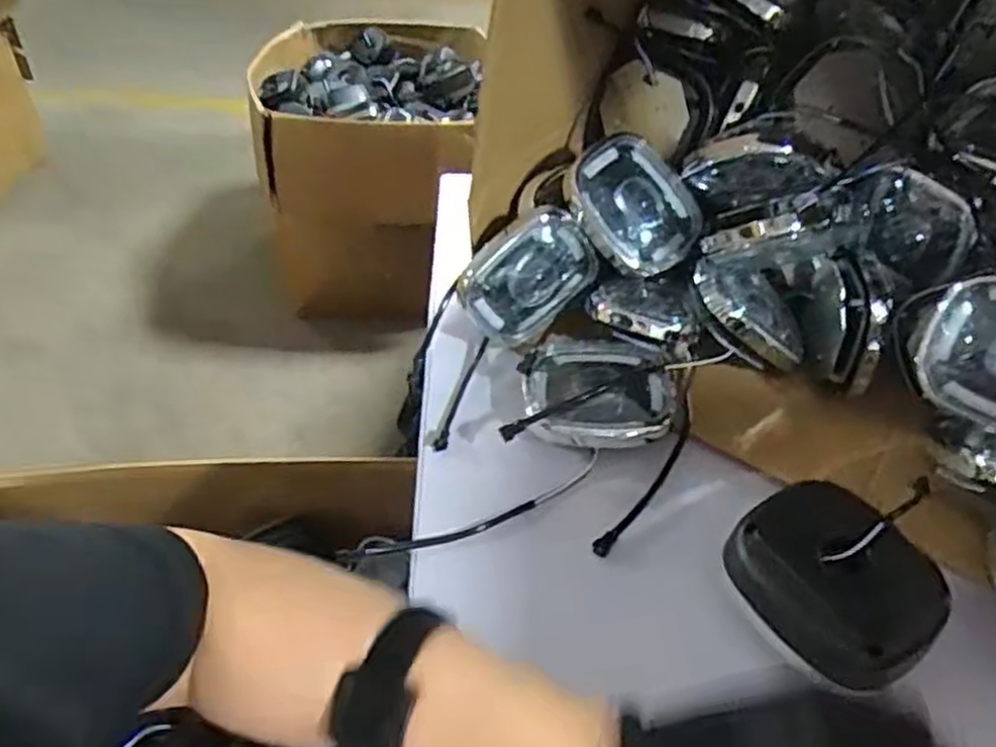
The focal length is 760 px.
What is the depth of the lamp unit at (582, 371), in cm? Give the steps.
Opposite edges: (521, 392), (678, 392)
Actual size: about 12.2 cm
Size in the image = 678 - 521 = 157 px
Distance from the camera = focal length * actual size / size in the image = 760 * 12.2 / 157 = 59.1 cm
